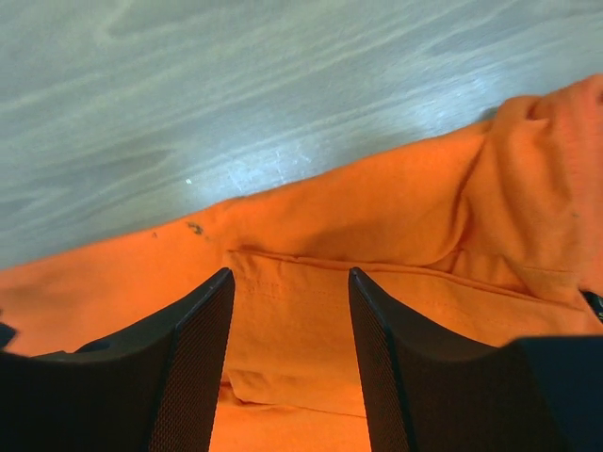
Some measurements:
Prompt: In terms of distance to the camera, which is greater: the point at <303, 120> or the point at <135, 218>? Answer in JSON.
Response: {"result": "point at <135, 218>"}

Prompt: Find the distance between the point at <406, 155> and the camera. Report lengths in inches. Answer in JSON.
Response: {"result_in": 6.5}

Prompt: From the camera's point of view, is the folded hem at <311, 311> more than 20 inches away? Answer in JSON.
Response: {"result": false}

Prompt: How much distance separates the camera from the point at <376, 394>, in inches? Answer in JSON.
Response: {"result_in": 3.8}

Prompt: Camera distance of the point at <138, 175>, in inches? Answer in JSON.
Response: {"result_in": 8.6}

